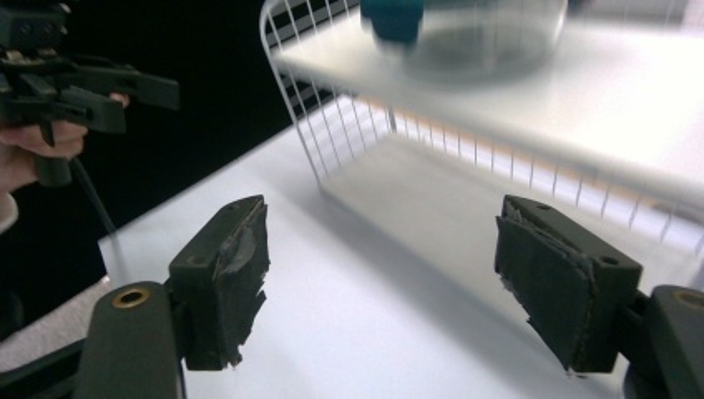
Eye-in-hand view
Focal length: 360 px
Depth of the spot at pixel (532, 127) from the viewer?
(A) 1 inch (B) 2 inches (C) 4 inches (D) 8 inches
D

What's the distance from my viewpoint to the bowl near (488, 40)?
(A) 17 inches (B) 8 inches
B

I'd like to know which is nearer the camera: the spot at pixel (35, 35) or the spot at pixel (570, 260).
(A) the spot at pixel (570, 260) (B) the spot at pixel (35, 35)
A

the spot at pixel (674, 42) or the spot at pixel (581, 326) nearer to camera
(A) the spot at pixel (674, 42) (B) the spot at pixel (581, 326)
B

What's the depth to the spot at pixel (19, 145)?
(A) 24 inches (B) 16 inches (C) 35 inches (D) 11 inches
D

Guess how far the spot at pixel (628, 29) is from the lens.
(A) 2 inches (B) 3 inches (C) 10 inches (D) 6 inches
C

what is distance between the bowl near (488, 40) and the spot at pixel (674, 42)
(A) 5 inches (B) 8 inches
A

